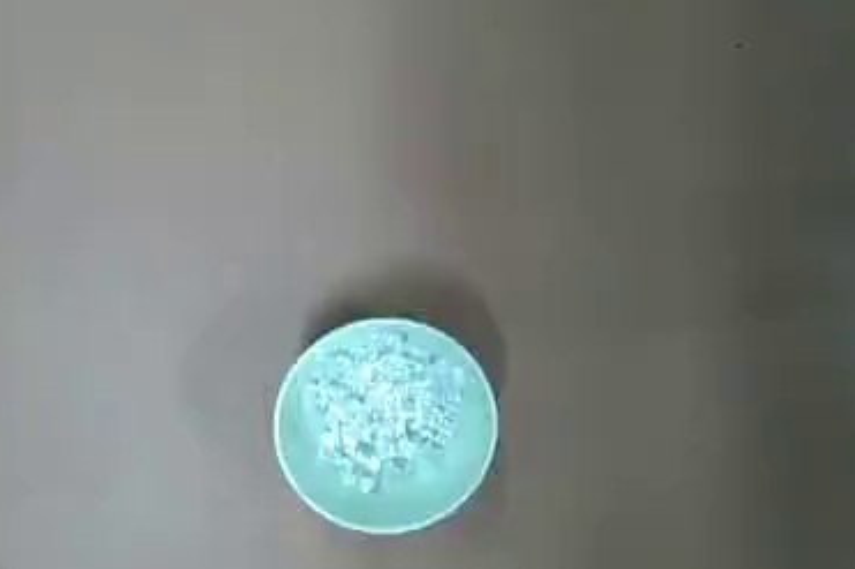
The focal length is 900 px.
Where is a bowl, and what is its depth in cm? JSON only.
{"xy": [388, 427], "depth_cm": 57.2}
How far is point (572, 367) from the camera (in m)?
0.584
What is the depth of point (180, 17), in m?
0.552
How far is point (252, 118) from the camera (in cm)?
56.2
